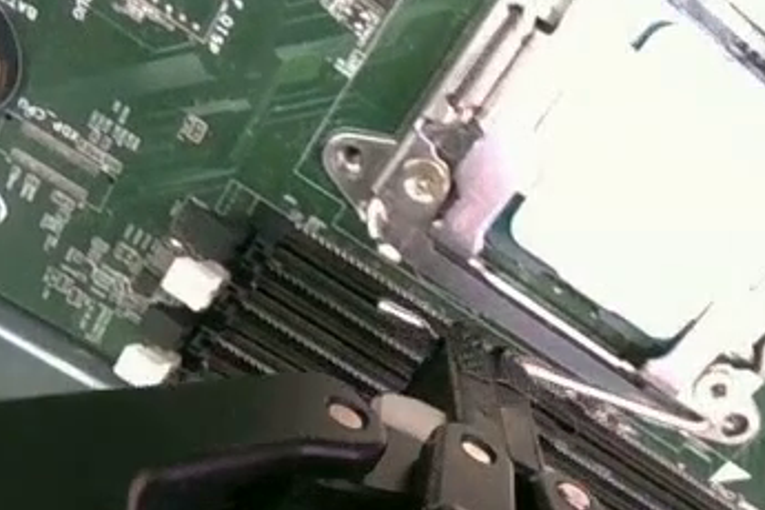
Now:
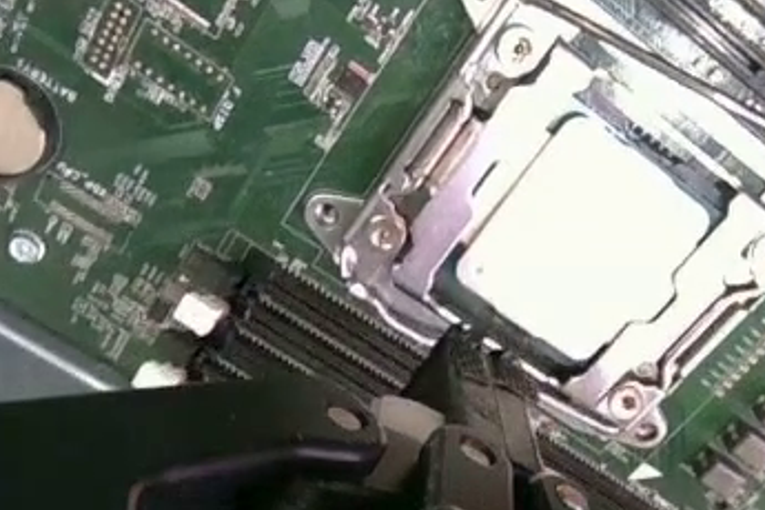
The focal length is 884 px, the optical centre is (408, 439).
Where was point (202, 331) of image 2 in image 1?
[198, 306]
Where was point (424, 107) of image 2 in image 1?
[474, 18]
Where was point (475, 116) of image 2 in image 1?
[539, 28]
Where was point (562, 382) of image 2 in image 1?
[637, 366]
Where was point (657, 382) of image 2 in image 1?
[753, 365]
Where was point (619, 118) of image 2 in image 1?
[720, 30]
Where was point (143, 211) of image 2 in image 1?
[124, 159]
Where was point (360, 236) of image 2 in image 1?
[392, 185]
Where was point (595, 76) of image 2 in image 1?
out of view
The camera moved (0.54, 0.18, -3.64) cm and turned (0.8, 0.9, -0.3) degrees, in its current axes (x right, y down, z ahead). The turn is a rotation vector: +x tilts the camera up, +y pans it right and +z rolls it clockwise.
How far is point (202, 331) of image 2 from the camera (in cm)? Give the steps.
In image 1: (198, 306)
Lens distortion: small
Without the rotation = (198, 306) rotated by (-0.8, -0.9, 0.3) degrees = (184, 317)
Parallax in x = 184 - 202 = -18 px
Pixels from centre = 184 - 408 = -224 px
Depth = (focal length * move right - pixels from centre * move ahead) / parallax = (884 * 0.54 - (-224) * (-3.64)) / (-18) = (477.36 - 815.36) / (-18) = -338 / (-18) = 18.8 cm
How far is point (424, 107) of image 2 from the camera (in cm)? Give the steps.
In image 1: (474, 18)
Lens distortion: small
Without the rotation = (474, 18) rotated by (-0.8, -0.9, 0.3) degrees = (462, 34)
Parallax in y = 34 - 107 = -73 px
Pixels from centre = 34 - 439 = -405 px
Depth = (focal length * move down - pixels from centre * move ahead) / parallax = (884 * 0.18 - (-405) * (-3.64)) / (-73) = (159.12 - 1474.2) / (-73) = -1315.08 / (-73) = 18.0 cm
